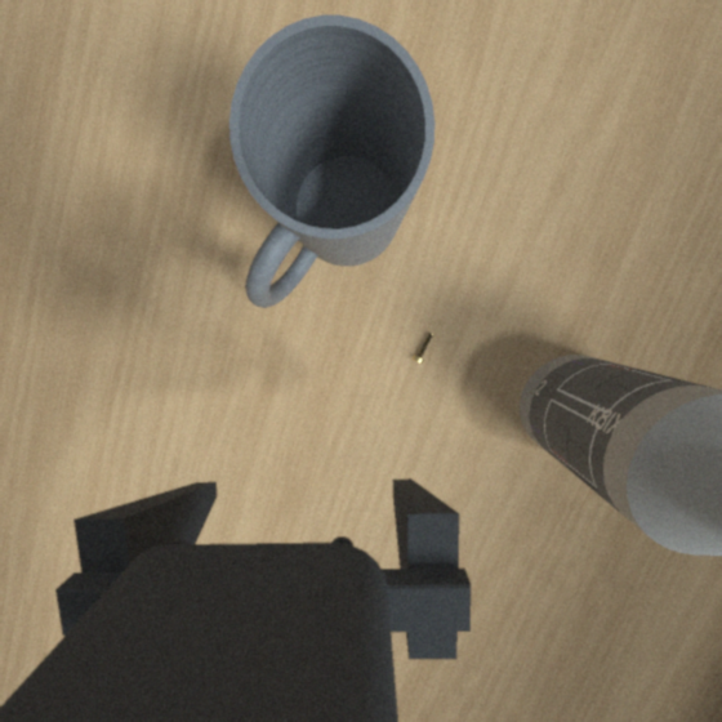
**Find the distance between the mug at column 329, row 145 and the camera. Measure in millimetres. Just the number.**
204

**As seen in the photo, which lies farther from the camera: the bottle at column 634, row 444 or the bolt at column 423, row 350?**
bolt

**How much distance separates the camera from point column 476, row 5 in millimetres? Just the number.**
213

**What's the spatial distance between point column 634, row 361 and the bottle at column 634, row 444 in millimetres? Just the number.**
125

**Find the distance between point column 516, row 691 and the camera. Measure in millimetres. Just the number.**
289

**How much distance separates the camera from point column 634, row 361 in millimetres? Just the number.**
246

